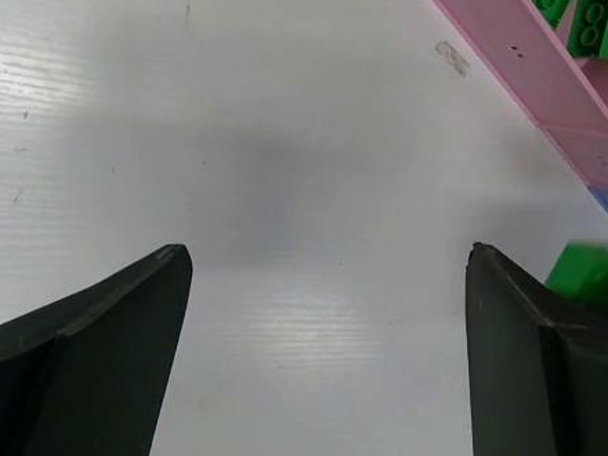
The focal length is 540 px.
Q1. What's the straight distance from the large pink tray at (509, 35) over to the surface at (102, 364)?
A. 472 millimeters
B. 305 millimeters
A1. B

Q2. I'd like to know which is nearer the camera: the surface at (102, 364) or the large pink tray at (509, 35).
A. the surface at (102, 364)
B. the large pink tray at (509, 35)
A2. A

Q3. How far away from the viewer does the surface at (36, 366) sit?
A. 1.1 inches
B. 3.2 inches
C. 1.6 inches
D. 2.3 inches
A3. B

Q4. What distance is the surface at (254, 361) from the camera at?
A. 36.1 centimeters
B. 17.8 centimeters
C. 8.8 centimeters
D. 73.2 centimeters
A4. A

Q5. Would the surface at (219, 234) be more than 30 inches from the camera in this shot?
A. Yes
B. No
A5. B

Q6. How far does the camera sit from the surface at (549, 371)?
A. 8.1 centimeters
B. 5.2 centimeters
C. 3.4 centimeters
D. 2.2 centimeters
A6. A

